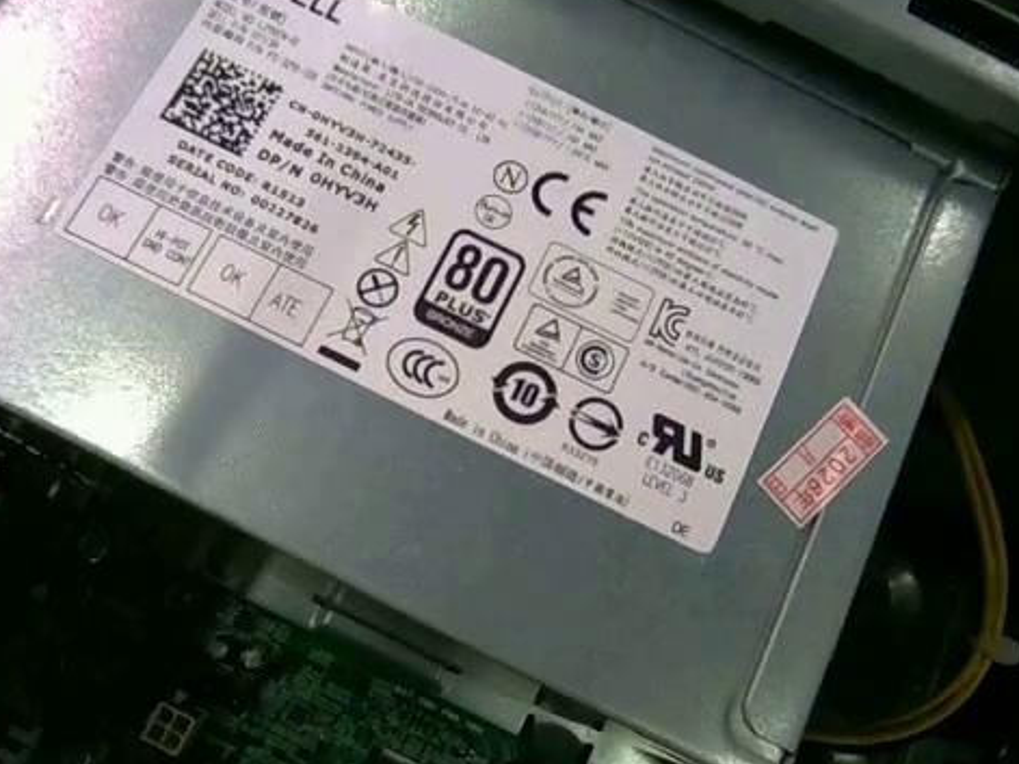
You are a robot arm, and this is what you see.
Prompt: Sorting by position in the frame with the lowest in the image listed first, which of the grey power supply near (x=481, y=369) or the white label near (x=459, y=239) comes first?
Response: the grey power supply

Prompt: If this image loads line by line from the top down, which of the grey power supply near (x=481, y=369) or the white label near (x=459, y=239) appears on screen first?
Response: the white label

